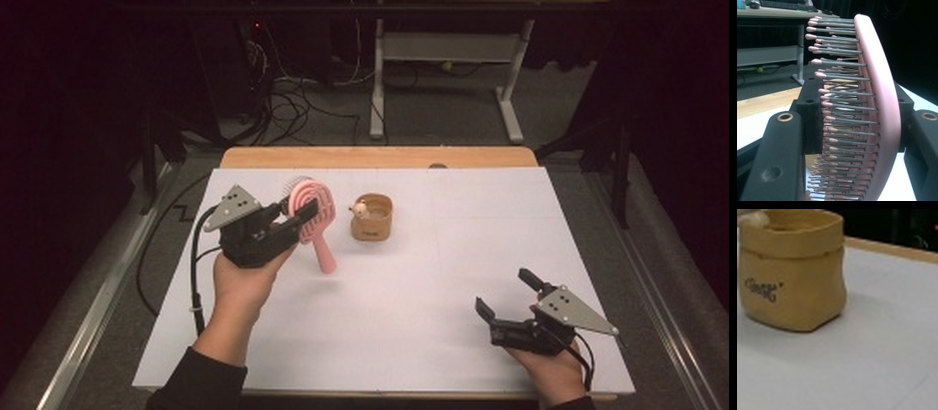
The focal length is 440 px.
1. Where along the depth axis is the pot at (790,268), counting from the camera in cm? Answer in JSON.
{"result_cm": 31.5}
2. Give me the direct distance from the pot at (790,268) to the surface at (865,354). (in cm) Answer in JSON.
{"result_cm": 7.8}
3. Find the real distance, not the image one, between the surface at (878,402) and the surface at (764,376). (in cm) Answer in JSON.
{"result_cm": 7.7}
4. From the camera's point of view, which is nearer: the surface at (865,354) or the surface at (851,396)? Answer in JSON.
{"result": "surface at (851,396)"}
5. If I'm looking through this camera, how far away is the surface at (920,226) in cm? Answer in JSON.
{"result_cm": 205.1}
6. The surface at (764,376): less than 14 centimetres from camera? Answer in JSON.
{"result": false}
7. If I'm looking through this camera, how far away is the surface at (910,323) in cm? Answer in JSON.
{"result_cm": 34.5}
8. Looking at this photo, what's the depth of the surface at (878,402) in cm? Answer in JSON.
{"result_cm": 25.0}
